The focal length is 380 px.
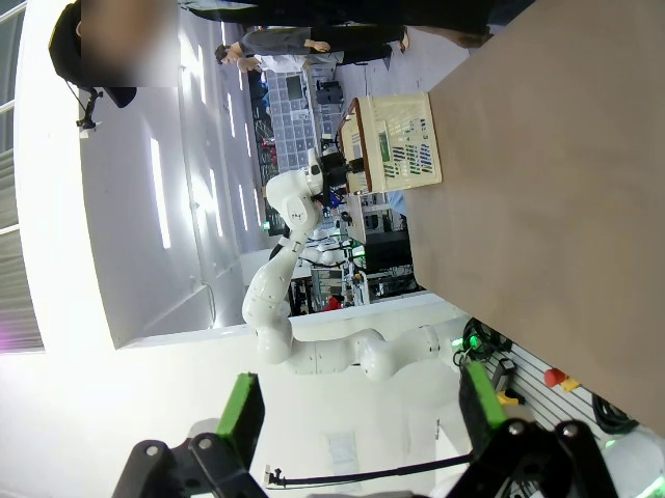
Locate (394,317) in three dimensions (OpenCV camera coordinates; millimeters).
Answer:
(316, 336, 2068)

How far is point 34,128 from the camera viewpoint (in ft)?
6.13

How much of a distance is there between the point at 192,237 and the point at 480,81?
3.81 m

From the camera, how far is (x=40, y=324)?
1999 millimetres

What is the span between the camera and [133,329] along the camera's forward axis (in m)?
2.37

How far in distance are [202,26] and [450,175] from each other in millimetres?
6420

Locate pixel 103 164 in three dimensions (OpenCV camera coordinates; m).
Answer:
(-1.675, -0.669, 2.273)

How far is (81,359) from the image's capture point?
2041mm

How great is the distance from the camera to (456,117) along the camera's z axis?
78.8cm

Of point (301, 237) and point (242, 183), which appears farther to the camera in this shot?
point (242, 183)

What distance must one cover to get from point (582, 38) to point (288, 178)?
32.31 inches

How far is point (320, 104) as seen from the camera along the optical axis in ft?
20.27

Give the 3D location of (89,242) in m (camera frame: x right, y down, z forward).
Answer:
(-1.553, -0.098, 2.004)

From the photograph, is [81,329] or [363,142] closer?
[363,142]

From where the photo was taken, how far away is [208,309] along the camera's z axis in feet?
13.13

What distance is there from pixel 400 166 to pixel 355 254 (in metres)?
2.44

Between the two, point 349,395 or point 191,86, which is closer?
point 349,395

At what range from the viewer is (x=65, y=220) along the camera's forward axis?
1962mm

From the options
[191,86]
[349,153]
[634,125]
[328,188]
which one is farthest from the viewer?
[191,86]

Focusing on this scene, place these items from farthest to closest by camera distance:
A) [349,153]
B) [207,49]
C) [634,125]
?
[207,49], [349,153], [634,125]

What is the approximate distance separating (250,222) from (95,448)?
190.19 inches

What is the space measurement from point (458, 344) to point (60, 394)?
2636mm

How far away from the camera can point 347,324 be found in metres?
2.04
